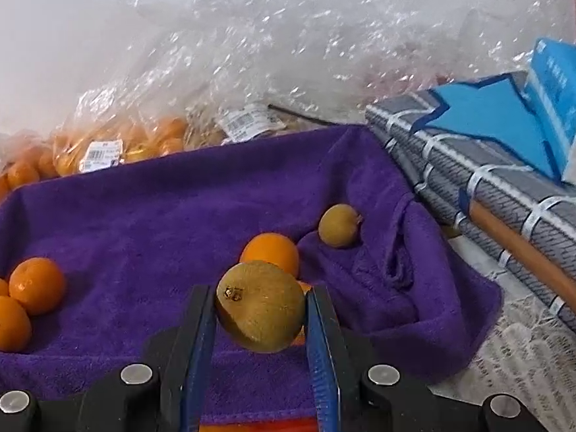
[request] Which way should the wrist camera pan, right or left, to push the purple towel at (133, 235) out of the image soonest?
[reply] right
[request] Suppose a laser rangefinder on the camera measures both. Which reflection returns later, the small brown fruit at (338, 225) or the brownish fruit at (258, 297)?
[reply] the small brown fruit
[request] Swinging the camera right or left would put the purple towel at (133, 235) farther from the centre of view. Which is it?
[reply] right
